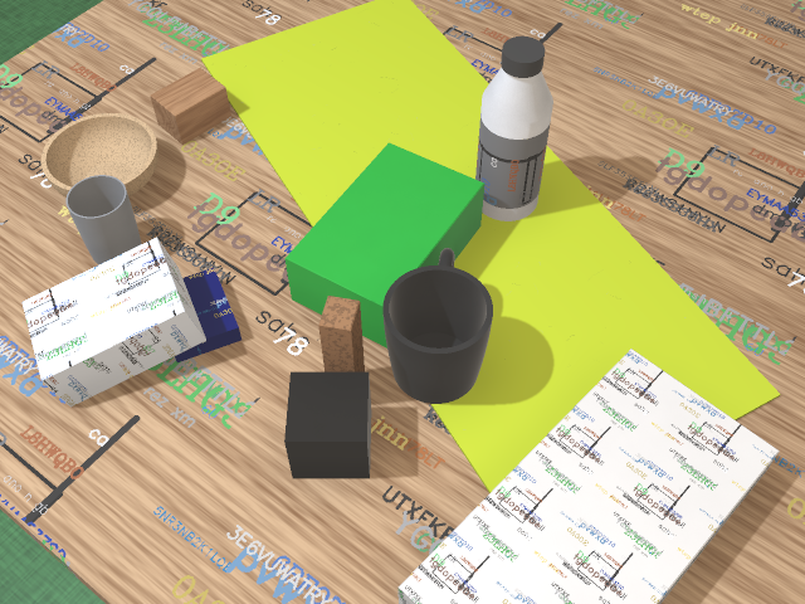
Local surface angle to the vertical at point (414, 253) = 90°
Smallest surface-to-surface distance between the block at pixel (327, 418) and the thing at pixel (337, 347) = 4 mm
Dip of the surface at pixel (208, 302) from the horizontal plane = 0°
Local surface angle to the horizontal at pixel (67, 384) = 90°
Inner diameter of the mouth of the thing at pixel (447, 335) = 65 mm
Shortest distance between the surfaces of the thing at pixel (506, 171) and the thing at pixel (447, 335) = 83 mm
